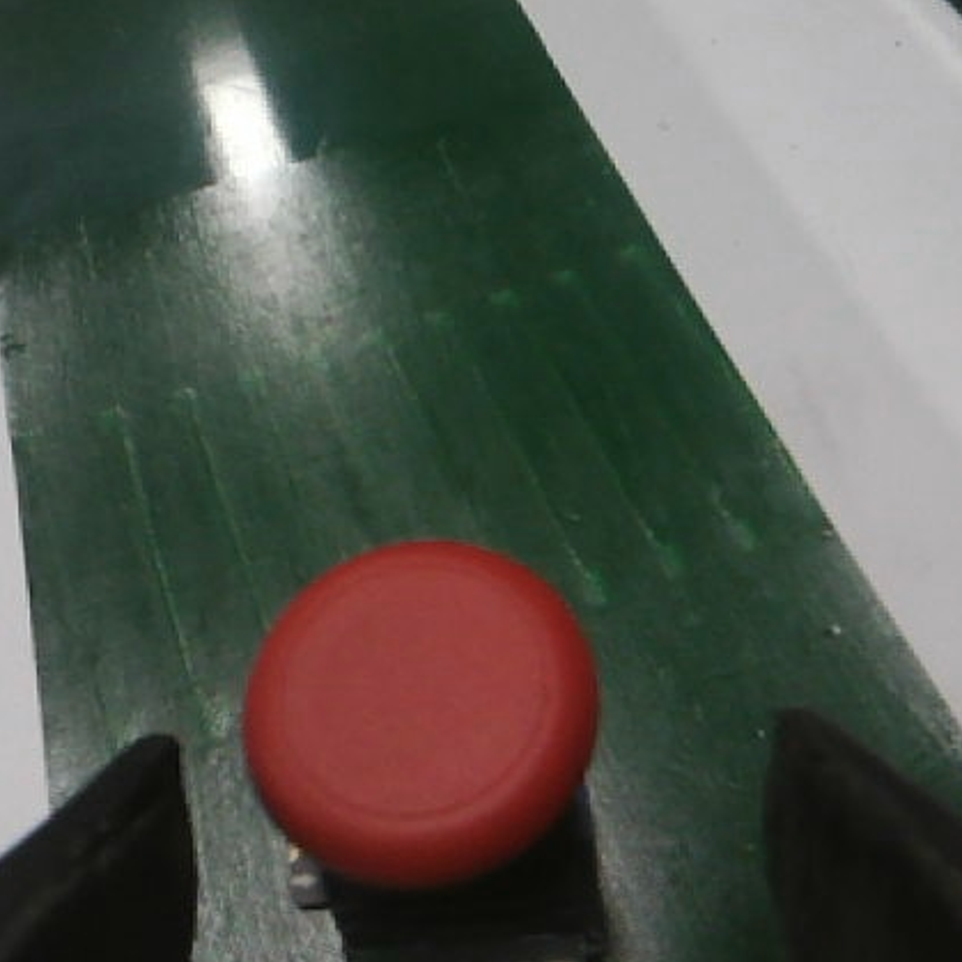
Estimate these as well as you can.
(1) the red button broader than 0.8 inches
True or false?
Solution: true
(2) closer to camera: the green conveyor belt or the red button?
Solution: the red button
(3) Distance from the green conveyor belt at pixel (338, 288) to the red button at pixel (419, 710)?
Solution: about 6.4 inches
